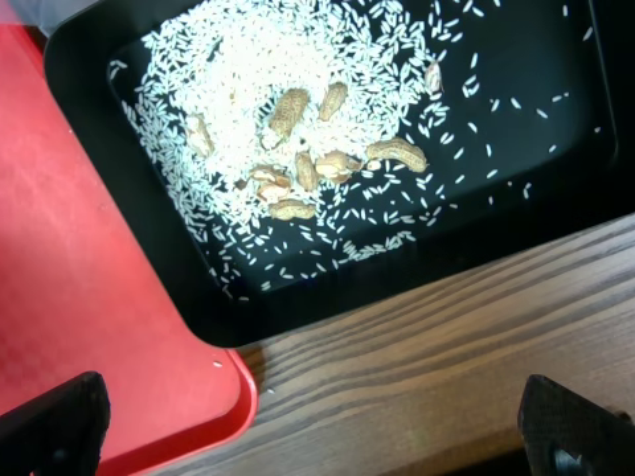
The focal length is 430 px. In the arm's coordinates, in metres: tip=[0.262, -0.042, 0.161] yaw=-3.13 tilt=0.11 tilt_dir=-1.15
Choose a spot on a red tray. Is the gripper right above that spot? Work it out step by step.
Red tray: at (33, 304)
Going straight down, the gripper lands at: (327, 205)
Gap right in the picture ≈ -0.201 m
Gap up in the picture ≈ -0.077 m
Picture right, in the arm's axes = (cos(yaw), sin(yaw)) = (cos(-3.13), sin(-3.13)) = (-1.000, -0.012)
Picture up, in the arm's axes = (-sin(yaw), cos(yaw)) = (0.012, -1.000)
Move = gap right × picture right + gap up × picture up = -0.201 × (-1.000, -0.012) + (-0.077) × (0.012, -1.000) = (0.200, 0.079) m
New position = tip + move = (0.262, -0.042) + (0.200, 0.079) = (0.462, 0.037) m
Distance to move = √(0.200² + 0.079²) = 0.215 m
Lined up (within 0.02 m)? 0.215 ≥ 0.02, so no
